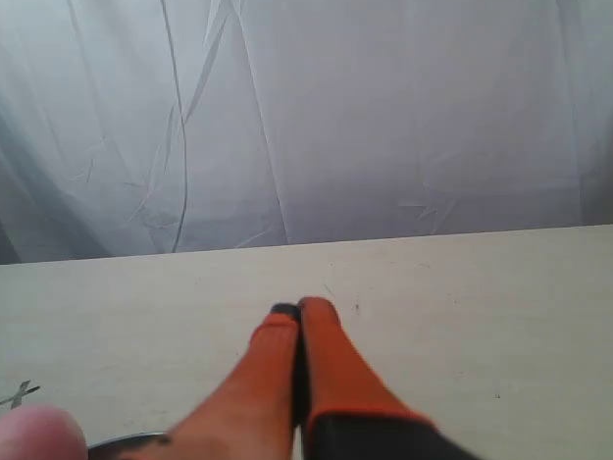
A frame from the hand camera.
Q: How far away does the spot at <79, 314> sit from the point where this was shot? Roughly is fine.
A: 64 centimeters.
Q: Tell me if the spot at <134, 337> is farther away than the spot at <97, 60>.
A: No.
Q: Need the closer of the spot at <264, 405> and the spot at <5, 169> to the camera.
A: The spot at <264, 405>.
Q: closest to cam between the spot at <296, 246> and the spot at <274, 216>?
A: The spot at <296, 246>.
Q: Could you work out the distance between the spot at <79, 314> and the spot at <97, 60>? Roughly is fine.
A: 44 centimeters.
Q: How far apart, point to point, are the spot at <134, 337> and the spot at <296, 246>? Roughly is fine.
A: 26 centimeters.
